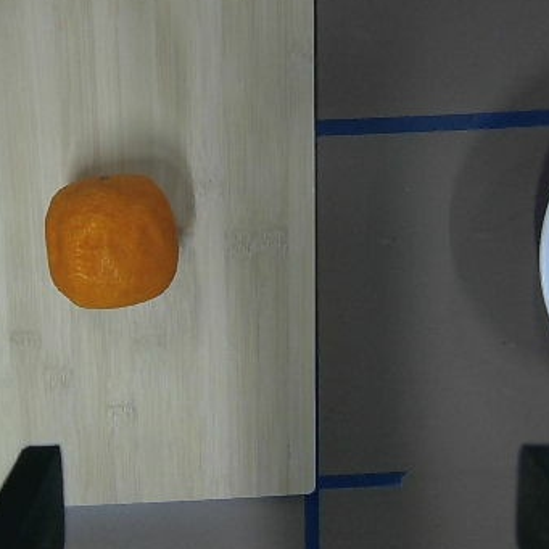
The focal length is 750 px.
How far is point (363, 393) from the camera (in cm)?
48.9
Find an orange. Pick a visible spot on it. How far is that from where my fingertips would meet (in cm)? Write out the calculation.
Where the fingertips would meet: pixel (284, 465), depth ≈ 16.0 cm
Orange: pixel (113, 242), depth ≈ 37.9 cm
Ahead = object depth − fingertip depth = 37.9 − 16.0 = 21.9 cm
Right of the fingertips ≈ -7.0 cm
Down from the fingertips ≈ -3.5 cm
Total distance = √(ahead² + right² + down²) = √(21.9² + (-7.0)² + (-3.5)²) = 23.3 cm
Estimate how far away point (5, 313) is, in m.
0.452
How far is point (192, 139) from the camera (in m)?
0.438
